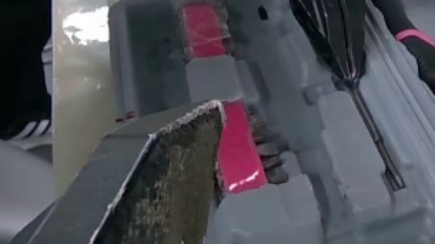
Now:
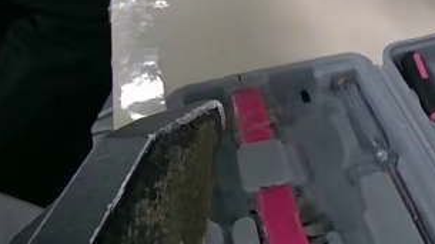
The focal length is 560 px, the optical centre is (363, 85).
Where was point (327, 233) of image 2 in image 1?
[281, 152]
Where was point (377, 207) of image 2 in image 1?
[336, 127]
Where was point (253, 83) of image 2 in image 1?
out of view
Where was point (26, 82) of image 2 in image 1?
out of view
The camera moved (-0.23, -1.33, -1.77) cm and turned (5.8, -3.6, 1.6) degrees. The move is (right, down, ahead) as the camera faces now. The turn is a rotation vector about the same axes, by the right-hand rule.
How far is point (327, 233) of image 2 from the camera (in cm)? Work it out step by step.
Same point in image 1: (281, 152)
Lens distortion: small
Without the rotation = (281, 152) rotated by (-5.8, 3.6, -1.6) degrees = (318, 212)
Parallax in y = 212 - 233 = -21 px
Pixels from centre = 212 - 85 = 127 px
Depth = (focal length * move down - pixels from centre * move ahead) / parallax = (560 * (-1.33) - 127 * (-1.77)) / (-21) = (-744.8 - (-224.79)) / (-21) = -520.01 / (-21) = 24.8 cm
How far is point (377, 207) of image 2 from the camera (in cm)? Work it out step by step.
Same point in image 1: (336, 127)
Lens distortion: small
Without the rotation = (336, 127) rotated by (-5.8, 3.6, -1.6) degrees = (373, 185)
Parallax in y = 185 - 207 = -22 px
Pixels from centre = 185 - 85 = 100 px
Depth = (focal length * move down - pixels from centre * move ahead) / parallax = (560 * (-1.33) - 100 * (-1.77)) / (-22) = (-744.8 - (-177)) / (-22) = -567.8 / (-22) = 25.8 cm
